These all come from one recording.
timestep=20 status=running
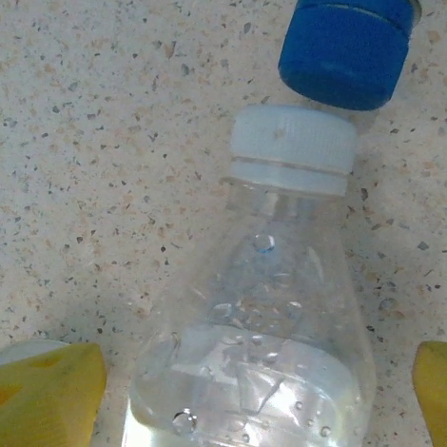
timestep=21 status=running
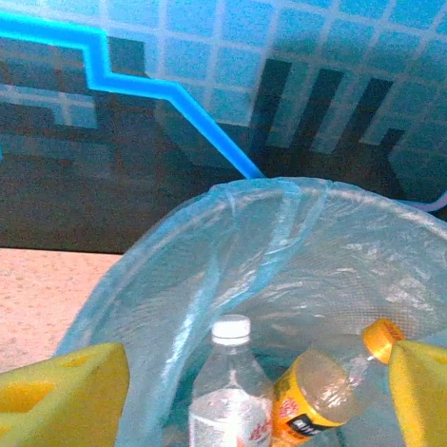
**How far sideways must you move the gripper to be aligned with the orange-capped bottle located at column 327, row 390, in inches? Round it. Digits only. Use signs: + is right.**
2

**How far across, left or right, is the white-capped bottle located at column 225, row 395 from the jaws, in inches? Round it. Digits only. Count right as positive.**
-1

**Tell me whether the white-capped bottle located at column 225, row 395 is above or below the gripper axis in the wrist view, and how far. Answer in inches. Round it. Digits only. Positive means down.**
7

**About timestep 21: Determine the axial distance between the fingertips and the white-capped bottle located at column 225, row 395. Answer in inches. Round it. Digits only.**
5

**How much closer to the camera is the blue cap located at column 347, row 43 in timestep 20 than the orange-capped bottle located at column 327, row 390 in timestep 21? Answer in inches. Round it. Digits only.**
8

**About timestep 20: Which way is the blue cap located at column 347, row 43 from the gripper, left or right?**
right

